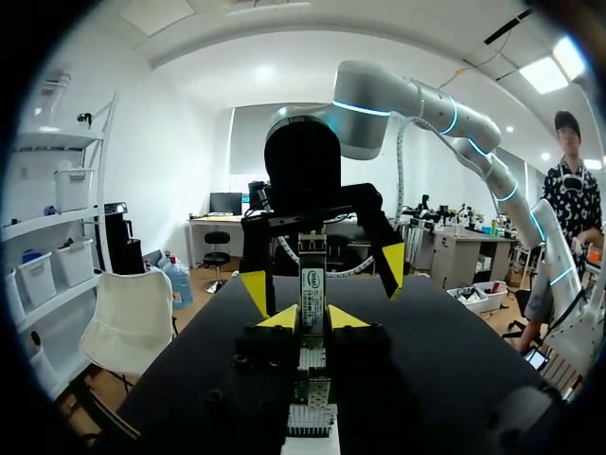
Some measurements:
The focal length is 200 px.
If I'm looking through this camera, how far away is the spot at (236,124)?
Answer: 281.9 cm or so.
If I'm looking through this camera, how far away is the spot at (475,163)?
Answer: 38.3 cm or so.
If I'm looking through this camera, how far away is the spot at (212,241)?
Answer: 209.2 cm or so.
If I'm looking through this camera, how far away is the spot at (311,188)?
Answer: 18.5 cm or so.
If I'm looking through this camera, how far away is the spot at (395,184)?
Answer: 284.9 cm or so.
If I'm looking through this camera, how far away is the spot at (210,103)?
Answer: 245.5 cm or so.
